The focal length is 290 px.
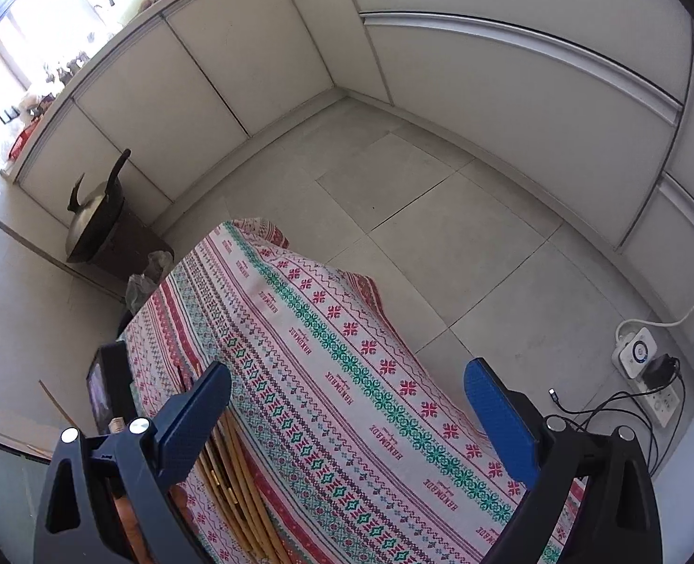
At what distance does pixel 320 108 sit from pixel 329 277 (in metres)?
1.014

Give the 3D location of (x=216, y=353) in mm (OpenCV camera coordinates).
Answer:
(-165, 91, 334)

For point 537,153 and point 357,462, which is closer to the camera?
point 357,462

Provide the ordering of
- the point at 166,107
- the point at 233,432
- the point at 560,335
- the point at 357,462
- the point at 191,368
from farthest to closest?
1. the point at 166,107
2. the point at 560,335
3. the point at 191,368
4. the point at 233,432
5. the point at 357,462

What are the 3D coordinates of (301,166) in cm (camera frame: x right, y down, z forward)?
(-15.6, -39.2, 92.6)

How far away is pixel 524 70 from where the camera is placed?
1.021 feet

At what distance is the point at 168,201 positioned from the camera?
98.1 cm

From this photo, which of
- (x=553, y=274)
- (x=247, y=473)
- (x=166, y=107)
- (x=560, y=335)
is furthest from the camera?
(x=166, y=107)

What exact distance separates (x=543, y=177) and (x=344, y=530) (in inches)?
25.79

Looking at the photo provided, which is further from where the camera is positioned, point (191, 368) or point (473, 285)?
point (473, 285)

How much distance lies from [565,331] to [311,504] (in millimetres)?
506

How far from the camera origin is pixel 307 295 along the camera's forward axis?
1.109ft

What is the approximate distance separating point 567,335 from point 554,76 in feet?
1.483

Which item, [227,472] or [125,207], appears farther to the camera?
[125,207]

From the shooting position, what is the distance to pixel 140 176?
836mm

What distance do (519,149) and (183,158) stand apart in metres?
1.079

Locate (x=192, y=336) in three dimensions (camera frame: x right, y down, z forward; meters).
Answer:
(-0.219, 0.077, 0.365)

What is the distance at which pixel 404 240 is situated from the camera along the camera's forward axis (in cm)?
64.7

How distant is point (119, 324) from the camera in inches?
32.05

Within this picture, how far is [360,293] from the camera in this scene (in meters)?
0.372

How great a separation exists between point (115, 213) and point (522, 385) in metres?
1.134

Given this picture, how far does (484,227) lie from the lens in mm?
588

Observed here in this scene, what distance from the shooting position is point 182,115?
30.85 inches
